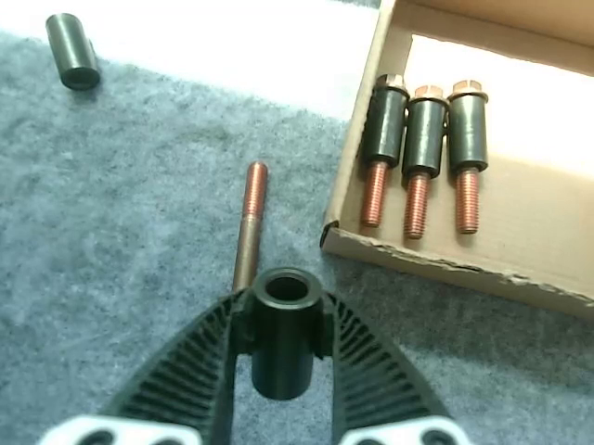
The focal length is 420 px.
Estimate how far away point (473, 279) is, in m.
0.170
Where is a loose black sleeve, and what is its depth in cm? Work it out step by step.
Pixel: (71, 62)
Opposite edges: (53, 57), (91, 46)
Apparent span = √((91 - 53)² + (57 - 46)²) = 40 px
True span ≈ 1.8 cm
Distance from the camera = focal length · true span / apparent span = 420 · 1.8 / 40 = 18.9 cm
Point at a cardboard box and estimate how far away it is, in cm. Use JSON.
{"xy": [417, 259], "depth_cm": 15.3}
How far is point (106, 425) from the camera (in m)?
0.070
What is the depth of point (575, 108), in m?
0.224
